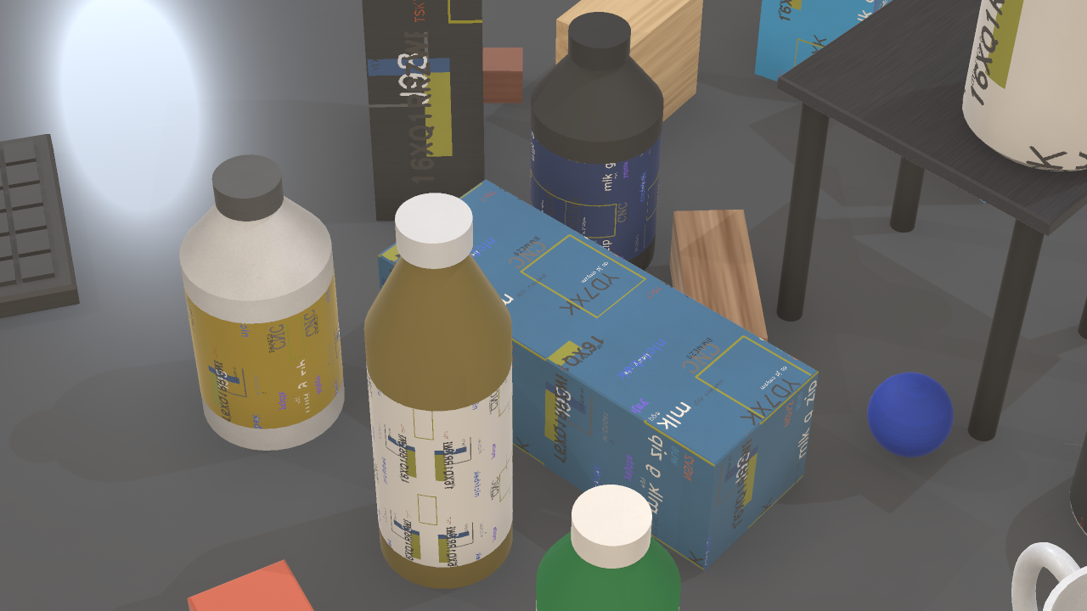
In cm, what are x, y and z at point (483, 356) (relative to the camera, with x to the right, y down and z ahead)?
(-2.4, 2.0, 78.2)

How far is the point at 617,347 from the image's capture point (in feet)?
2.881

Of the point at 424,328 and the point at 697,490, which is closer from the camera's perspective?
the point at 424,328

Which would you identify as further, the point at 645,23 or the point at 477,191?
the point at 645,23

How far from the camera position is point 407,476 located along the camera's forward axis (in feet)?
2.697

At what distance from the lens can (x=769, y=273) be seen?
102.1cm

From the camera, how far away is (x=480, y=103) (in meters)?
0.996

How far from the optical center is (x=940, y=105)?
88.4cm

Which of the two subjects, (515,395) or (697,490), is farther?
(515,395)

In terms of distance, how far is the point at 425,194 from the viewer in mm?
770

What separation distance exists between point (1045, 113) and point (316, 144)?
432 mm

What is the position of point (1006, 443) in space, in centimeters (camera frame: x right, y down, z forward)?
(22.0, 6.6, 93.5)

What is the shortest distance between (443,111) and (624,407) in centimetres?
22.2

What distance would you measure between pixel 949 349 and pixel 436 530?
29.4 cm

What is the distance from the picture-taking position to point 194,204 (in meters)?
1.057

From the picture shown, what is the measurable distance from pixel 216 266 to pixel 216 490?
113mm

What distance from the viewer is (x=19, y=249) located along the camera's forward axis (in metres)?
1.004
